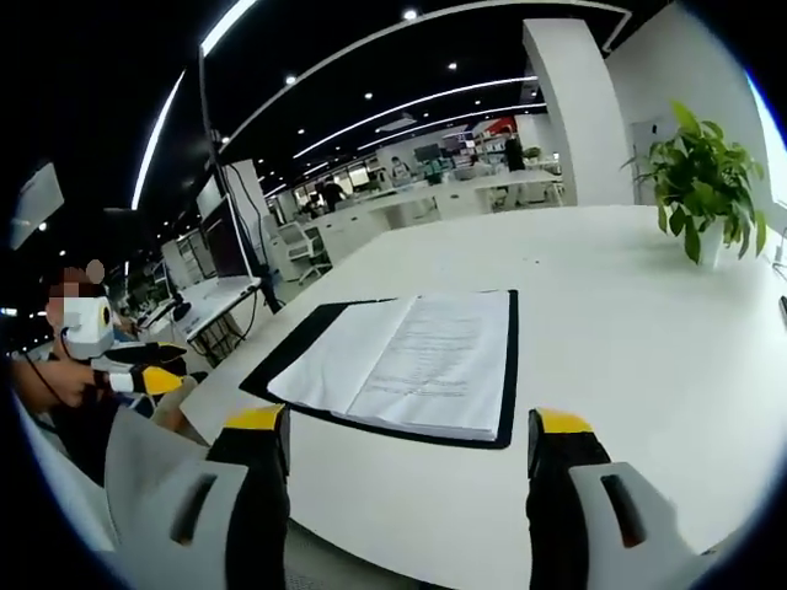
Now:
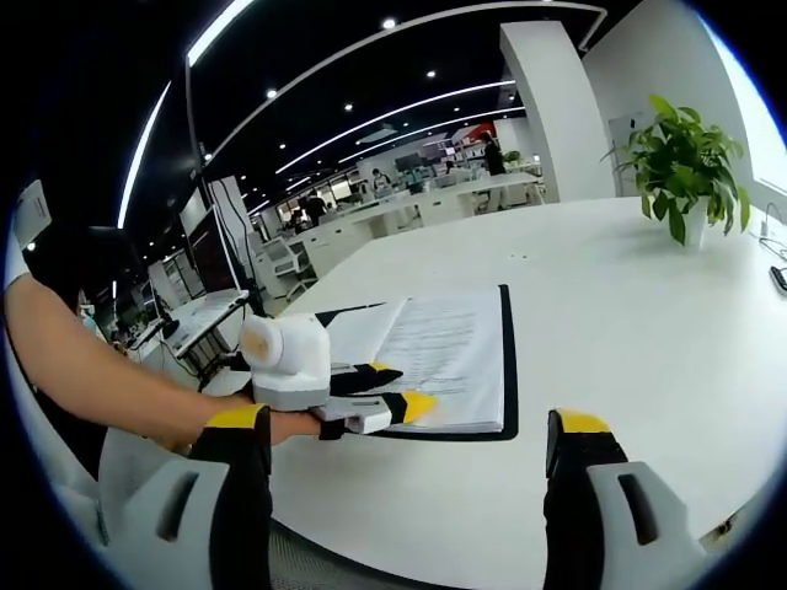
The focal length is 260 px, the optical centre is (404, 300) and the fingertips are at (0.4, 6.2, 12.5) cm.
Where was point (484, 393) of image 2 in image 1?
[482, 399]
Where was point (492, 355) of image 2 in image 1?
[494, 362]
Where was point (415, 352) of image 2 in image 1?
[420, 352]
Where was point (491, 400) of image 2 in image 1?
[488, 406]
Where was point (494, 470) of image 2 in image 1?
[485, 475]
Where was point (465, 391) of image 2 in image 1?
[464, 395]
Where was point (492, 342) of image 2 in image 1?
[495, 348]
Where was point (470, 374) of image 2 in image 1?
[471, 379]
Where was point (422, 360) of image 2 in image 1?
[426, 361]
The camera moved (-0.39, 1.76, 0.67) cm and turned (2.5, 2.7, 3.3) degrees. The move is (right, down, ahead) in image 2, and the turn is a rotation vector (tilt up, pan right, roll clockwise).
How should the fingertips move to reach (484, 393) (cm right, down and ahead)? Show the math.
Match in image 1: (482, 399)
Lens distortion: too large to triangulate
Depth ≈ 25.4 cm
Right of the camera ≈ 8.5 cm
Down from the camera ≈ 9.9 cm
From the fingertips = (right, down, depth) - fingertips = (8.5, 9.9, 25.4) - (0.4, 6.2, 12.5) = (8.1, 3.7, 12.9) cm
Between the fingers? no
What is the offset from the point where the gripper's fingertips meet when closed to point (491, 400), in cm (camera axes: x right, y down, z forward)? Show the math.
Match in image 1: (488, 406)
Lens distortion: too large to triangulate
Depth ≈ 24.2 cm
Right of the camera ≈ 8.9 cm
Down from the camera ≈ 10.2 cm
From the fingertips = (right, down, depth) - fingertips = (8.9, 10.2, 24.2) - (0.4, 6.2, 12.5) = (8.5, 4.0, 11.7) cm
Between the fingers? no
